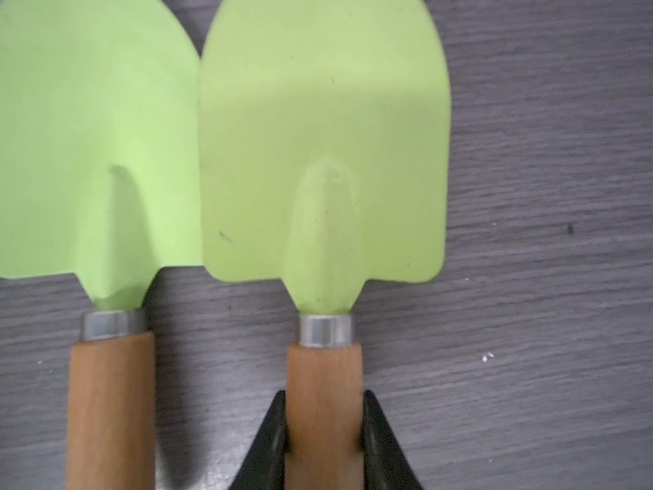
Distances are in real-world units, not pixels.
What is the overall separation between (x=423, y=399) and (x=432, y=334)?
0.026 metres

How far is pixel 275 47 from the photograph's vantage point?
0.084 meters

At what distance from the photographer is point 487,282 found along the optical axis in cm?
11.2

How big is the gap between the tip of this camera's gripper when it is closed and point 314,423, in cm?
2.5

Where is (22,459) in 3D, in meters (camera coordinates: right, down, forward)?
(-0.119, 0.078, 0.107)

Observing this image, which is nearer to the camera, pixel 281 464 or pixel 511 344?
pixel 281 464

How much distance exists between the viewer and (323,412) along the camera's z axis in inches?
2.80

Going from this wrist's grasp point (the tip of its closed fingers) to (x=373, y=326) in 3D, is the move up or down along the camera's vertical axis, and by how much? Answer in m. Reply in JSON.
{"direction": "up", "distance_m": 0.021}

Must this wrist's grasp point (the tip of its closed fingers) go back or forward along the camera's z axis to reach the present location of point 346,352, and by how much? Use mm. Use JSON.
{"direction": "back", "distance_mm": 20}

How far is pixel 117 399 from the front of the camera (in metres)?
0.088

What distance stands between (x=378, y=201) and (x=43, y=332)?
0.134 meters

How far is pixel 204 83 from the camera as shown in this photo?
83mm

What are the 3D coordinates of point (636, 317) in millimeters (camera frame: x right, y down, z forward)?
(131, 29, 115)

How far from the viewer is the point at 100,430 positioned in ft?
0.282

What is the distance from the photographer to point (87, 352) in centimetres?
8.7

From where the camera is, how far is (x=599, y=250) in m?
0.113

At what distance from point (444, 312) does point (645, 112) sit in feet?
0.368

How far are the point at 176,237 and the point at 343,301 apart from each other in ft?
0.213

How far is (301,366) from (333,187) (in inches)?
1.92

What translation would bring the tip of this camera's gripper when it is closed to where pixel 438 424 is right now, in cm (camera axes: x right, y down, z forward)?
(4.6, 1.8, 1.8)

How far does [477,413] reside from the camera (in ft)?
0.374

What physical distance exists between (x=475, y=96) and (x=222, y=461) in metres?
0.169

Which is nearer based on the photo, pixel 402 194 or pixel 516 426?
pixel 402 194

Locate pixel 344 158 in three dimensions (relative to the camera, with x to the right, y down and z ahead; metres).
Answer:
(0.005, -0.025, 0.085)
